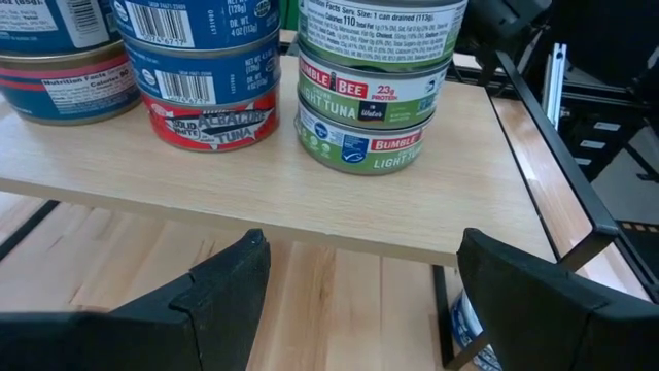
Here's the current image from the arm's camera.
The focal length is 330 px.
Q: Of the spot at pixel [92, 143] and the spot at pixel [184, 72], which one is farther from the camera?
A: the spot at pixel [92, 143]
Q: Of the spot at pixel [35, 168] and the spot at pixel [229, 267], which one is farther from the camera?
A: the spot at pixel [35, 168]
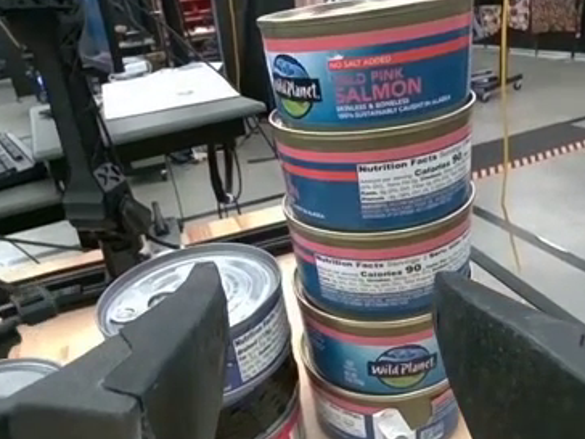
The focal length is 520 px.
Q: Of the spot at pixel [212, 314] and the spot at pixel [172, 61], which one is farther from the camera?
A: the spot at pixel [172, 61]
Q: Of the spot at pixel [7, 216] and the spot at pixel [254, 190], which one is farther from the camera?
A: the spot at pixel [254, 190]
